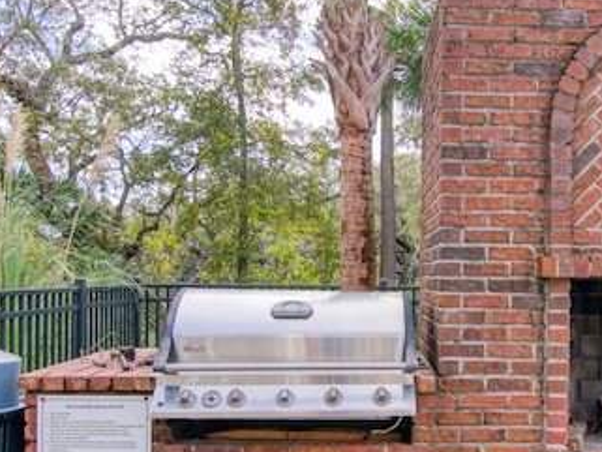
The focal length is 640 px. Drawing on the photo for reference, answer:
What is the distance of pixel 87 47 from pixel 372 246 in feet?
30.0

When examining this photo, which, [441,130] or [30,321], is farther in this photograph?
[30,321]

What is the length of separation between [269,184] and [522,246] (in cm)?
766

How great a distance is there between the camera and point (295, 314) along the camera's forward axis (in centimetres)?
296

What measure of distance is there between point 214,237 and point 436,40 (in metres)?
7.70

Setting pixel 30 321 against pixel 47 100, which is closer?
pixel 30 321

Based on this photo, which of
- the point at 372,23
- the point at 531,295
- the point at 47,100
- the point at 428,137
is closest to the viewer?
the point at 531,295

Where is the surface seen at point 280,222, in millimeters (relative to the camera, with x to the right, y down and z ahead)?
(-301, -43, 10491)

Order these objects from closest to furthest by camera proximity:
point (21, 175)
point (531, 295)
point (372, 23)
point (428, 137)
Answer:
point (531, 295)
point (428, 137)
point (372, 23)
point (21, 175)

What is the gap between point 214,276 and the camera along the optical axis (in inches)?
417

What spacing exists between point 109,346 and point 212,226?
4561 mm

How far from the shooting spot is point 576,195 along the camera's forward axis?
2997 millimetres

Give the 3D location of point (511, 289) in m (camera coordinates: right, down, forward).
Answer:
(1.01, 0.31, 2.99)

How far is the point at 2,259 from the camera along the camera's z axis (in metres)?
5.51

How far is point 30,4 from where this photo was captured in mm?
12860

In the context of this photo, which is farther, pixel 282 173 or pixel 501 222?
pixel 282 173

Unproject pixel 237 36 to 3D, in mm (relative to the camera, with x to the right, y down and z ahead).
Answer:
(-971, -3002, 10747)

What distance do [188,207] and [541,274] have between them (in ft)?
26.9

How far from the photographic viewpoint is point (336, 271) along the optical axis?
421 inches

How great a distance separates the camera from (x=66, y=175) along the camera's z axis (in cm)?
1126

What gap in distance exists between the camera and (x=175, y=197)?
10.9m

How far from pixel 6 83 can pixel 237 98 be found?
430 centimetres

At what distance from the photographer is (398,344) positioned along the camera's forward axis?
9.32ft
